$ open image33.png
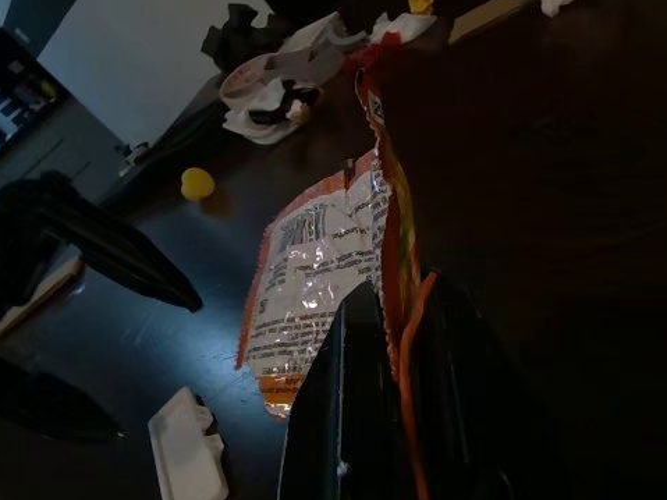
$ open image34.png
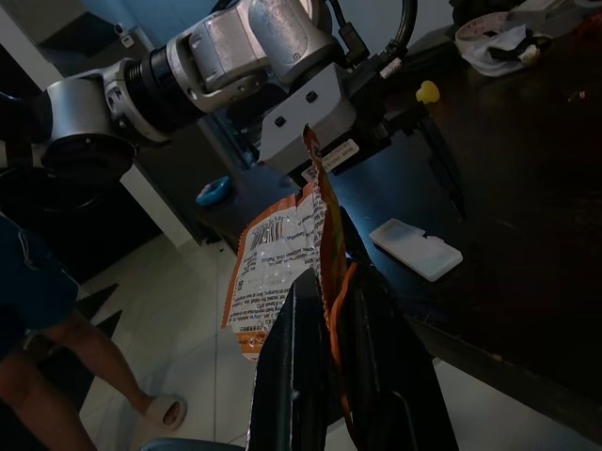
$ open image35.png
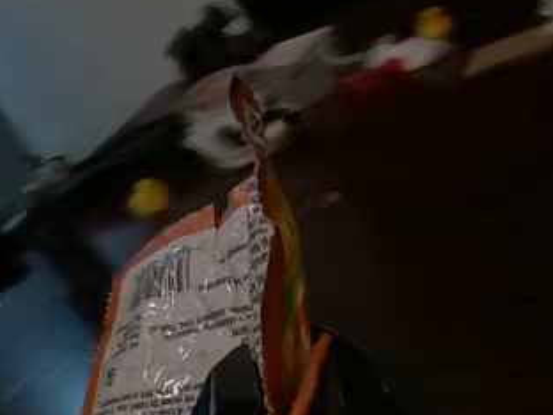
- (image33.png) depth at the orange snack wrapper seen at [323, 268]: 5.6 inches.
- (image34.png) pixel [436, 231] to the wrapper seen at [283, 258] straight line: 7.3 inches.
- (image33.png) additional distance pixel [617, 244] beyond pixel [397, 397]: 4.4 inches.
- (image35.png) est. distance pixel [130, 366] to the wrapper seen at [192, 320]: 0.8 inches.
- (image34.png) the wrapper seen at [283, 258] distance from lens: 5.4 inches.
